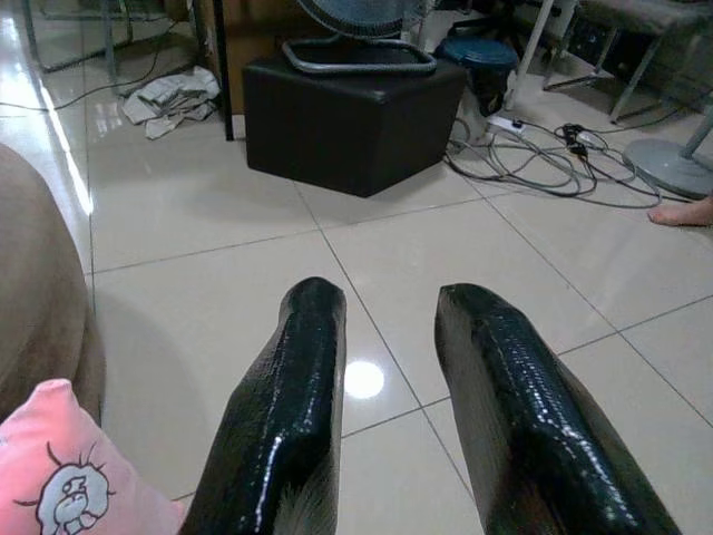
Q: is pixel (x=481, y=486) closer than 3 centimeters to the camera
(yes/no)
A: no
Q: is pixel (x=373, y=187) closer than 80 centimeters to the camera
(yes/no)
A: no
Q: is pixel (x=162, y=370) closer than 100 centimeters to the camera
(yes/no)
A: yes
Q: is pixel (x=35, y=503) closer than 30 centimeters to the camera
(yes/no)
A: no
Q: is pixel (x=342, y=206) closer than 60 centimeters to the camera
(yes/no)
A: no
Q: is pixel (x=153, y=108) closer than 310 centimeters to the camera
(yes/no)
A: yes
